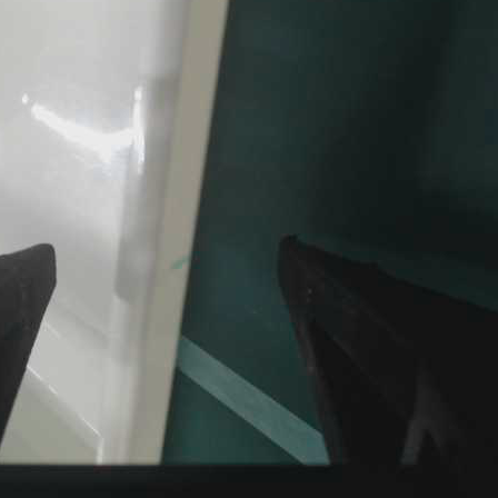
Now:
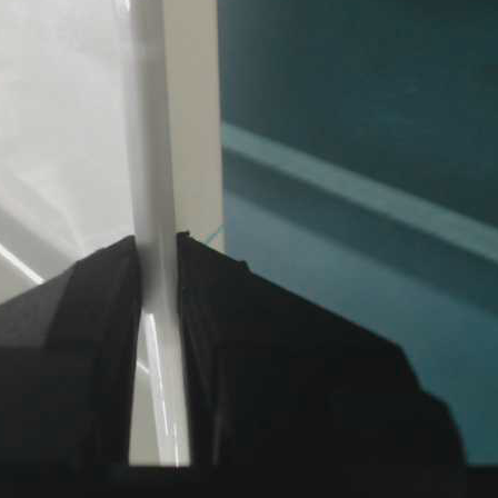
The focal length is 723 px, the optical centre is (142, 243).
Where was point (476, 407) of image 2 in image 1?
out of view
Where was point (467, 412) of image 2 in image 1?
out of view
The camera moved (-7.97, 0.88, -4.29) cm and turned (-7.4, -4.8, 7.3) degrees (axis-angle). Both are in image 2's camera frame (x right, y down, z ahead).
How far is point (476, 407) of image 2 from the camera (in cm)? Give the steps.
Match in image 1: out of view, so can't triangulate
Depth ≈ 27.0 cm
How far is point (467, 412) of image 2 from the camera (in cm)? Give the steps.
Match in image 1: out of view, so can't triangulate
Depth ≈ 27.4 cm
